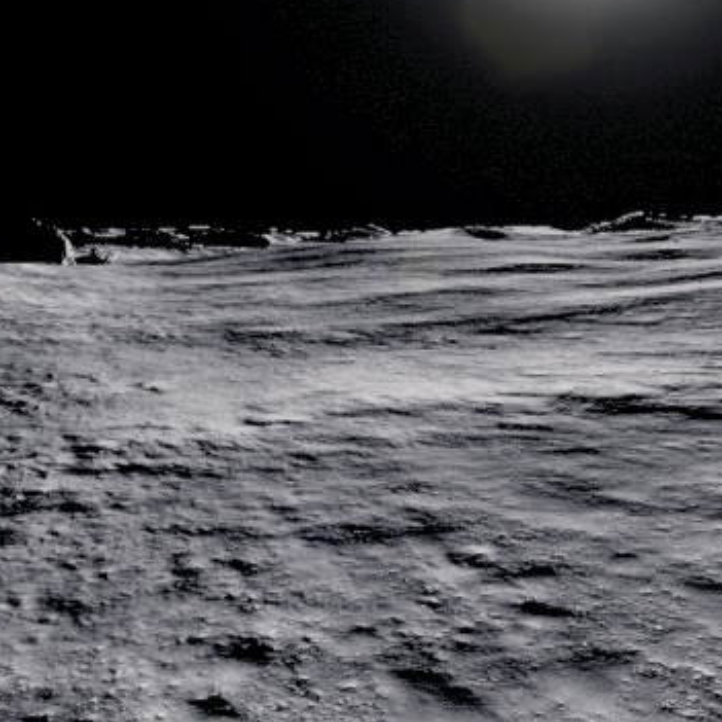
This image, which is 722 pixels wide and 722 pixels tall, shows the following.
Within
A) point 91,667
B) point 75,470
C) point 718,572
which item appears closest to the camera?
point 91,667

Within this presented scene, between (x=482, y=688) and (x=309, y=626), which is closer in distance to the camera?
(x=482, y=688)

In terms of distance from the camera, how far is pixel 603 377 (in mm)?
21569

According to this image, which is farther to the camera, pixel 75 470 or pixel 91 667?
pixel 75 470

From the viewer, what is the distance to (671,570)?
9.00 meters

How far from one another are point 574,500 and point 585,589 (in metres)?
3.30

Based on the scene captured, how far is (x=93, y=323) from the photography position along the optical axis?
43368 mm

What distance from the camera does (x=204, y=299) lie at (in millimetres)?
58292

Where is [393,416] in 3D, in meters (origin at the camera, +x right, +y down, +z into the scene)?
(0.98, 1.67, 19.17)

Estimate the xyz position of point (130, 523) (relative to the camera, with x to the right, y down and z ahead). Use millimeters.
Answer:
(-4424, 3160, 12650)

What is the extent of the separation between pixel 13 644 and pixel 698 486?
11.3 metres

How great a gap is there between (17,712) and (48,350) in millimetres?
29976

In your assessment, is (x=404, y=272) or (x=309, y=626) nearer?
(x=309, y=626)

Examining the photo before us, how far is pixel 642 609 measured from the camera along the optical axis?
809cm

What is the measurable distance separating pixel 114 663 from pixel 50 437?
13.4 m

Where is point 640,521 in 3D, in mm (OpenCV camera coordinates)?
(4630, 2675, 10705)

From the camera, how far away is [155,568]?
10.6m

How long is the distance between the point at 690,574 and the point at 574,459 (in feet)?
17.3

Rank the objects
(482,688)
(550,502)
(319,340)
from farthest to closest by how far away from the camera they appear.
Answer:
(319,340) → (550,502) → (482,688)

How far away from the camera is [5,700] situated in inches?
298

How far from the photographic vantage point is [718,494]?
1137cm

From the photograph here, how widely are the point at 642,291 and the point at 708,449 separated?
31.0 metres

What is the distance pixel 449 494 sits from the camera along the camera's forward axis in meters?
12.7
